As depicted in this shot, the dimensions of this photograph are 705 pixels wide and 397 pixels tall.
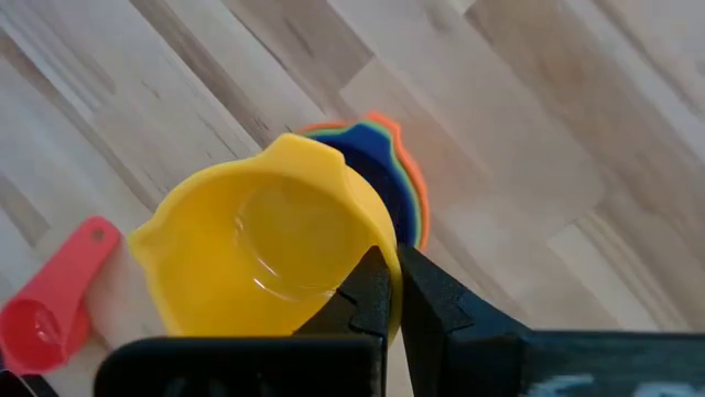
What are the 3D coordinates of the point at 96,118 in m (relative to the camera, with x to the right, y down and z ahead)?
(-0.186, -0.058, 0.251)

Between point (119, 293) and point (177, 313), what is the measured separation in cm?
22.2

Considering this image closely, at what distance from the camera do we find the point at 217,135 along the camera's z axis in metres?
0.23

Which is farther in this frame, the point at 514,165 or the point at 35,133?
the point at 35,133

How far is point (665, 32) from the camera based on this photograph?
16.2 centimetres

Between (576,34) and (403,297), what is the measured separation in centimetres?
16.3

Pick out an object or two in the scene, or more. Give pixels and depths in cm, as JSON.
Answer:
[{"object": "yellow cup", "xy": [259, 265], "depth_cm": 13.4}]

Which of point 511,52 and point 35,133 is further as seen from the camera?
point 35,133

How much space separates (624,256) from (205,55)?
26.5 cm

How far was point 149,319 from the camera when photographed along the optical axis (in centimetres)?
27.8

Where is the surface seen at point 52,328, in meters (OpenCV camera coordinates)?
(-0.245, 0.102, 0.282)

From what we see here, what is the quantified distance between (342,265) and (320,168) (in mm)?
47

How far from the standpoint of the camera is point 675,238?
0.18 meters

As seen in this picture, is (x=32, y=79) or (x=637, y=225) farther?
(x=32, y=79)

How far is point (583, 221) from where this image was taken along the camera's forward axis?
0.19 metres

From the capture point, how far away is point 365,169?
150mm

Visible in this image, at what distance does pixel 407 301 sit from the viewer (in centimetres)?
8.4

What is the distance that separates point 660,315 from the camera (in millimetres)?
187
